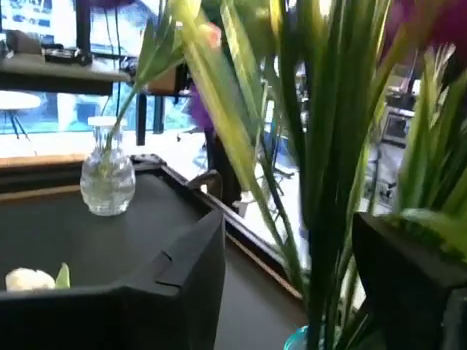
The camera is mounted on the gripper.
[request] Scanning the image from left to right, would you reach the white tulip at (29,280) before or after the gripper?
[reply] Before
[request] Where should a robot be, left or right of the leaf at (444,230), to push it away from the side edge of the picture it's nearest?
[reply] Right
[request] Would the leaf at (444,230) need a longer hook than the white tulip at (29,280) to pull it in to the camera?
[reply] No
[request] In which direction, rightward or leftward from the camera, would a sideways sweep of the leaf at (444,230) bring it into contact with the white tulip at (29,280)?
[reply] Leftward
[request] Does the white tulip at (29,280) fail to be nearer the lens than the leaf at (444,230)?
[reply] Yes
